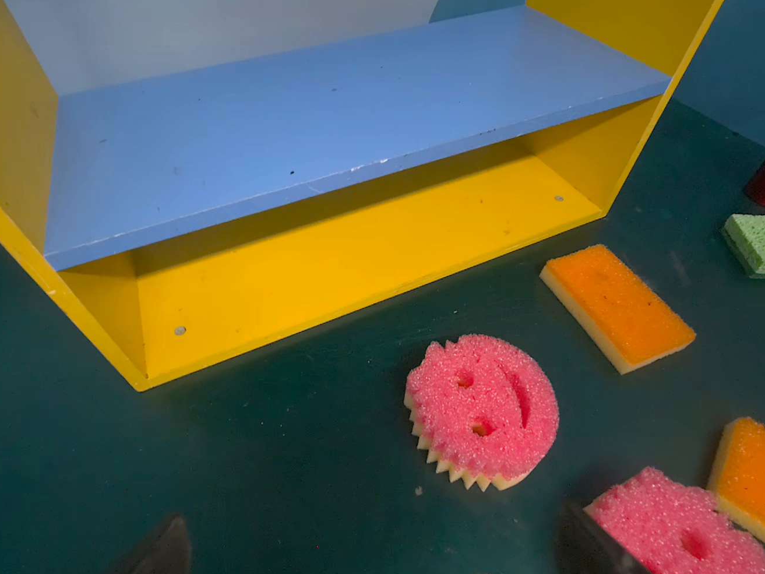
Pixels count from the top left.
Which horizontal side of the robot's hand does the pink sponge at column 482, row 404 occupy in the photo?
right
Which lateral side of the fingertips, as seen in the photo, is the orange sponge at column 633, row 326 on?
right
